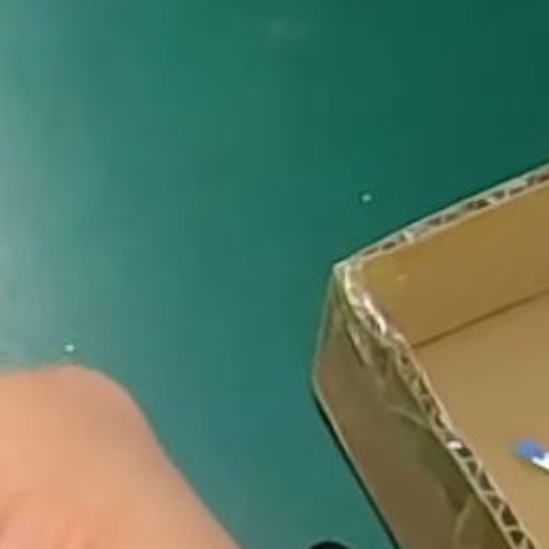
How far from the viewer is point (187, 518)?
117 millimetres

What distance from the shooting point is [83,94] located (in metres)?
0.301

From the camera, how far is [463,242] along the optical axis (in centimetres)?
23.0

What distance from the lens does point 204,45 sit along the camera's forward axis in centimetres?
30.5

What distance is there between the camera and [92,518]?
111mm

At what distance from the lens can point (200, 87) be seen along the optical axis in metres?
0.301

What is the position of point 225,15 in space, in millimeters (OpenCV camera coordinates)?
(-12, -62, 309)

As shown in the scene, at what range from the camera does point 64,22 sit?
0.309 metres

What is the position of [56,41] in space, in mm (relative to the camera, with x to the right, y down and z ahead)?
(-52, -56, 306)

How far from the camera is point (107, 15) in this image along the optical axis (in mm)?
310

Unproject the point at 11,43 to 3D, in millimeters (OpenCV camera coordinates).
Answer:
(-63, -55, 306)

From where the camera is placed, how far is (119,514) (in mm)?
113
